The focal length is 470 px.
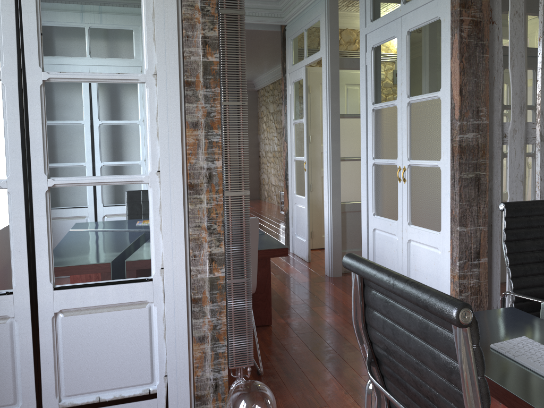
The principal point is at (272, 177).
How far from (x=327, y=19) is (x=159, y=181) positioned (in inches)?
121

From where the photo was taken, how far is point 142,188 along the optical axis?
2.04 meters

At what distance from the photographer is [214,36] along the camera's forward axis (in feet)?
6.74

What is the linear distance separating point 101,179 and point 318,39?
11.0ft

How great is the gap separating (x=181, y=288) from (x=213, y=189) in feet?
1.51

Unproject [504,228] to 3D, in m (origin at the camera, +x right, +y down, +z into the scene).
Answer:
(1.02, 0.22, 2.06)

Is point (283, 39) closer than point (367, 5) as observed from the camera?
No

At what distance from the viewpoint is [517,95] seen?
2460 mm

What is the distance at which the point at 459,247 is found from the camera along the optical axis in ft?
7.73

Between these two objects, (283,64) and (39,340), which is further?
(283,64)

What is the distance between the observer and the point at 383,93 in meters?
3.58

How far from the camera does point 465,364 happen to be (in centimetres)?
78

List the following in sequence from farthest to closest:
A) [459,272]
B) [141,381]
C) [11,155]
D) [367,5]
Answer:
[367,5]
[459,272]
[141,381]
[11,155]

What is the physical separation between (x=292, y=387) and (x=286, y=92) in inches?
157

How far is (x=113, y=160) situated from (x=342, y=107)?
3109 mm

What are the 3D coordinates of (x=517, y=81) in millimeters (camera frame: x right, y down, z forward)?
(1280, -502, 2455)

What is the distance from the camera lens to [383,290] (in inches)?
41.2

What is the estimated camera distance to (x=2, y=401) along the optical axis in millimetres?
1926

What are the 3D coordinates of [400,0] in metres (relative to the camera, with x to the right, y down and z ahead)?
(0.90, -1.24, 3.30)

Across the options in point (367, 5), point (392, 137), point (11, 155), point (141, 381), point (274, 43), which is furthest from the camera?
point (274, 43)

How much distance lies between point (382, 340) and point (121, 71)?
1.51 metres

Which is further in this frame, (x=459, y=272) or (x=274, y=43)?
(x=274, y=43)

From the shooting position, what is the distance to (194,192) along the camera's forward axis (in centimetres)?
206
